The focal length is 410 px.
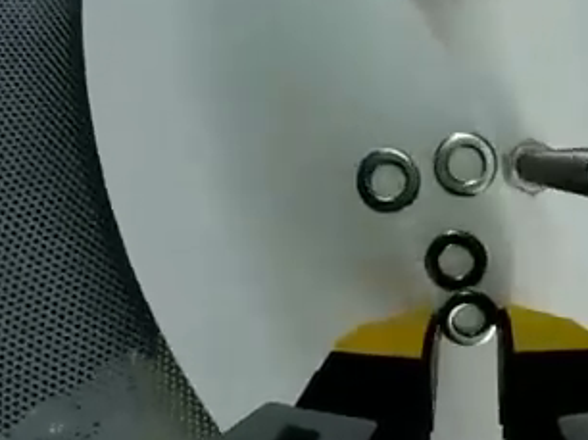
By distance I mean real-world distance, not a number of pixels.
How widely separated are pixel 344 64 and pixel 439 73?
0.031m

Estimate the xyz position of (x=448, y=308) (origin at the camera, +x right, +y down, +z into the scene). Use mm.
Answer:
(48, 30, 125)

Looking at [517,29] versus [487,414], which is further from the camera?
[487,414]

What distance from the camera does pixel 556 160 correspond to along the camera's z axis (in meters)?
0.071

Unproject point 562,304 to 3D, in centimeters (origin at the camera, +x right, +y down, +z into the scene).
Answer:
(8.6, 3.3, 11.4)

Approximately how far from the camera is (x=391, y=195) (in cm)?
12.6

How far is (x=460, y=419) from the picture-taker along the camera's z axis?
132 millimetres

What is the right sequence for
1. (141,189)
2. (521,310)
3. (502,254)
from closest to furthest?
(521,310) → (502,254) → (141,189)

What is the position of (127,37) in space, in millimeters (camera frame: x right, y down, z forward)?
(-77, -70, 153)

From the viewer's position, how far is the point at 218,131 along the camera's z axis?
0.468ft

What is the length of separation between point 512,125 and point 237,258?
105 mm

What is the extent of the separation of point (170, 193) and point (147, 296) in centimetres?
4.7

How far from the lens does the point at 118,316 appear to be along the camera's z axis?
176 millimetres

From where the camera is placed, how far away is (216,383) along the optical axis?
16.2 cm

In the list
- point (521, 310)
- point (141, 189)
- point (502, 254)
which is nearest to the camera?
point (521, 310)

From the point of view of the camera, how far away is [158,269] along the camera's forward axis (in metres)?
0.161

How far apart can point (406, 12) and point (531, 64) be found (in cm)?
4.5

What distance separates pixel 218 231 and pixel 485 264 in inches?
3.66

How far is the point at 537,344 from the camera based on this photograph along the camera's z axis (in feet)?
0.268

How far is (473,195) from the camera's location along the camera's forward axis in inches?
4.61

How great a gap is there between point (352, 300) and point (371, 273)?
12 mm

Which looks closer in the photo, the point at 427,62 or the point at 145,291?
the point at 427,62
